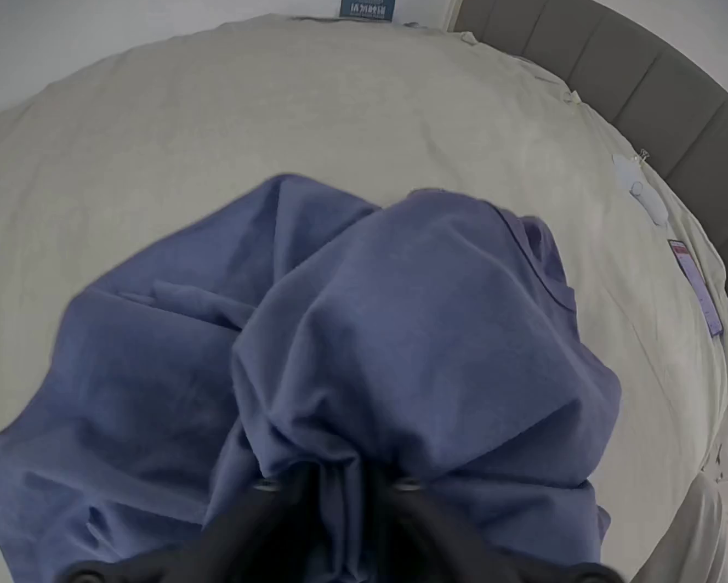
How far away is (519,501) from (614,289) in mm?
240

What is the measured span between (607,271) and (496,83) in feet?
1.282

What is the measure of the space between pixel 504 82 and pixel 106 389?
66.5cm

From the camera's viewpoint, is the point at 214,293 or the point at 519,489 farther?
the point at 214,293

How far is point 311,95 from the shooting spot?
0.921ft

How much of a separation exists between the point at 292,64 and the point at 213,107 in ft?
0.500

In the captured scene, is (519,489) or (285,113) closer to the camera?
(519,489)

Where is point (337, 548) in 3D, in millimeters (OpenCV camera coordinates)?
(-7, 83, 77)

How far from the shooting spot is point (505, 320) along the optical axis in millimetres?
110

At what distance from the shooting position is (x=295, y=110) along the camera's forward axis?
10.20 inches

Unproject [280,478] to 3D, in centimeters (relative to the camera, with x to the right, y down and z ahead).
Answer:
(-2.5, 5.7, 8.1)

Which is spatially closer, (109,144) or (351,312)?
(351,312)

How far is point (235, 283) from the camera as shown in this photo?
6.13 inches

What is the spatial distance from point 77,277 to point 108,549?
0.514 ft

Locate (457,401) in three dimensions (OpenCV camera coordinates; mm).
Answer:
(32, 36, 97)

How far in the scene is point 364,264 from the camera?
115 mm

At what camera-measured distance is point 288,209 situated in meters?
0.176

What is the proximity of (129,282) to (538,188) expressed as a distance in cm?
34.7

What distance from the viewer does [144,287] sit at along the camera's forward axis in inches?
5.73

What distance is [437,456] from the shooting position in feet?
0.292

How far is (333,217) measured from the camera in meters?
0.178

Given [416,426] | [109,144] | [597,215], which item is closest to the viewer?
[416,426]

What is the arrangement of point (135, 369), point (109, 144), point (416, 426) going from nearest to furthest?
1. point (416, 426)
2. point (135, 369)
3. point (109, 144)
